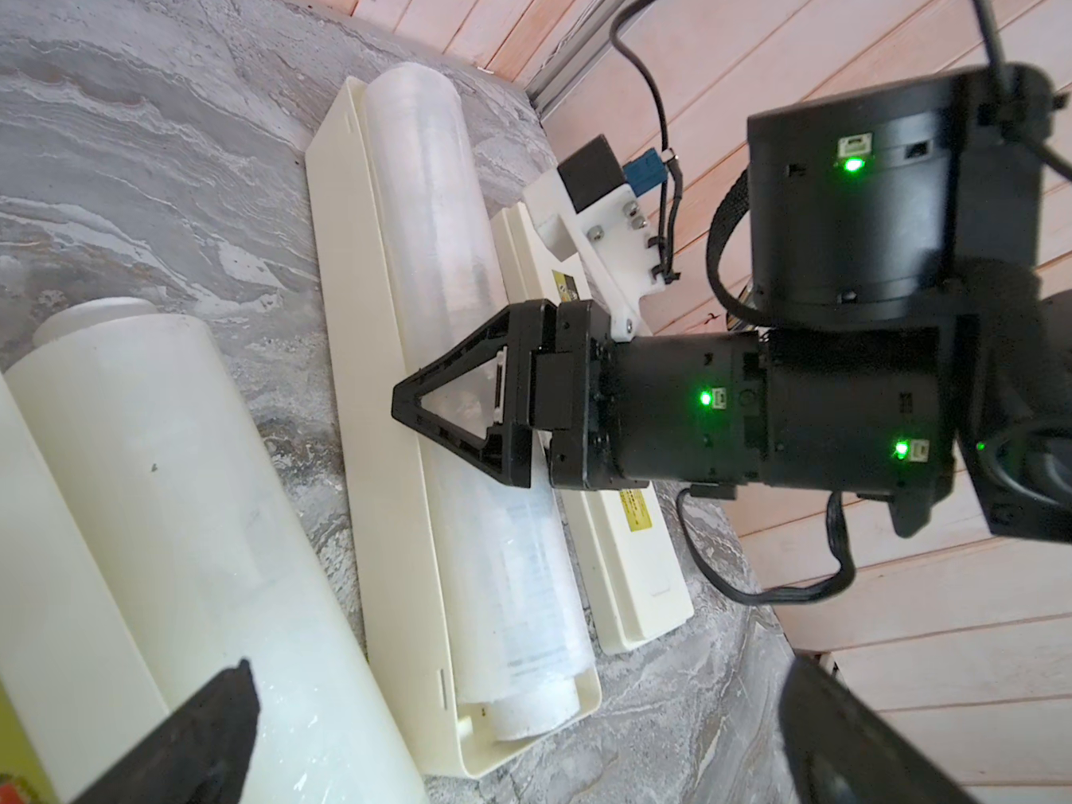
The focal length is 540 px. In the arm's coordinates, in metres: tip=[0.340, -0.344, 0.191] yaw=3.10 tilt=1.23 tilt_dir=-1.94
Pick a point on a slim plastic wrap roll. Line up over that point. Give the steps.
Slim plastic wrap roll: pixel (123, 391)
Where the gripper would land: (208, 746)
Error right in the picture ≈ -0.072 m
Error up in the picture ≈ 0.081 m
Picture right, in the arm's axes = (cos(yaw), sin(yaw)) = (cos(3.10), sin(3.10)) = (-0.999, 0.042)
Picture up, in the arm's axes = (-sin(yaw), cos(yaw)) = (-0.042, -0.999)
Move = error right × picture right + error up × picture up = -0.072 × (-0.999, 0.042) + 0.081 × (-0.042, -0.999) = (0.069, -0.084) m
New position = tip + move = (0.340, -0.344) + (0.069, -0.084) = (0.409, -0.428) m
Distance to move = √(0.069² + (-0.084)²) = 0.109 m
Lined up before the move (within 0.02 m)? 0.109 ≥ 0.02, so no
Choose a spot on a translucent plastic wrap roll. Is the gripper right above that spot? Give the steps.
Translucent plastic wrap roll: pixel (521, 649)
Where the gripper would land: (208, 746)
Error right in the picture ≈ 0.089 m
Error up in the picture ≈ 0.031 m
Picture right, in the arm's axes = (cos(yaw), sin(yaw)) = (cos(3.10), sin(3.10)) = (-0.999, 0.042)
Picture up, in the arm's axes = (-sin(yaw), cos(yaw)) = (-0.042, -0.999)
Move = error right × picture right + error up × picture up = 0.089 × (-0.999, 0.042) + 0.031 × (-0.042, -0.999) = (-0.090, -0.027) m
New position = tip + move = (0.340, -0.344) + (-0.090, -0.027) = (0.250, -0.371) m
Distance to move = √((-0.090)² + (-0.027)²) = 0.094 m
Lined up (within 0.02 m)? 0.094 ≥ 0.02, so no
